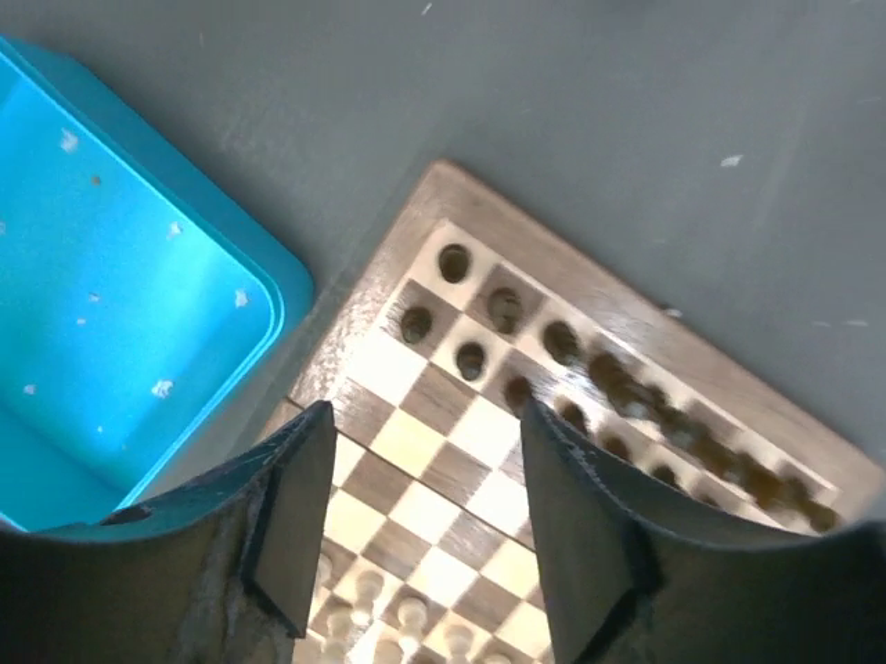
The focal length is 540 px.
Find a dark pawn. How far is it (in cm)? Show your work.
Location: (472, 356)
Edges: (470, 342), (470, 381)
Size in pixels = 381 - 342 = 39 px
Actual size ≈ 1.9 cm
Depth = focal length * actual size / size in pixels = 540 * 1.9 / 39 = 26.3 cm
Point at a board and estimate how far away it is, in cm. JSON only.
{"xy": [429, 512], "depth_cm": 29.4}
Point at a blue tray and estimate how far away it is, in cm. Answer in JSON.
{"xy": [146, 291], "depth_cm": 29.4}
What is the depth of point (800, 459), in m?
0.281
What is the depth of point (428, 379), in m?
0.276
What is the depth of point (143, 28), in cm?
26.5
